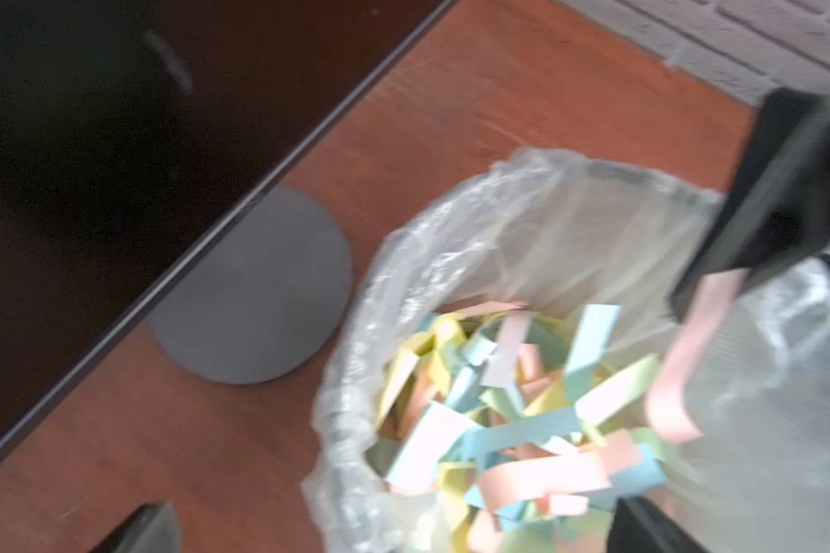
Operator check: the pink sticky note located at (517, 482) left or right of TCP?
right
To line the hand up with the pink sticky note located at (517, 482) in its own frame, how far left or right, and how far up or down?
right by 0.062 meters / down by 0.142 meters
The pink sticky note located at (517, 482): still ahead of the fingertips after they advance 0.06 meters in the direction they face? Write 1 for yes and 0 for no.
1
